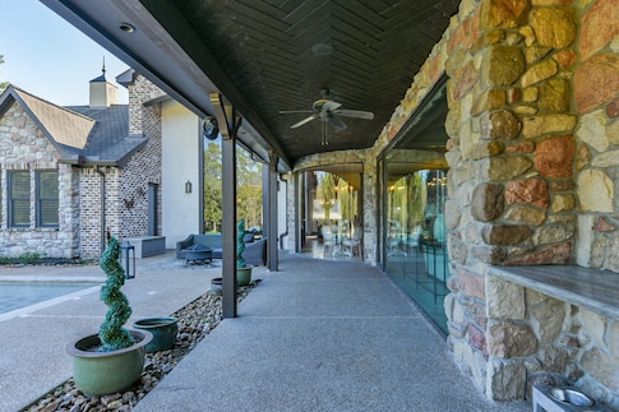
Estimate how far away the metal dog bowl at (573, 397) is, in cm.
184.3
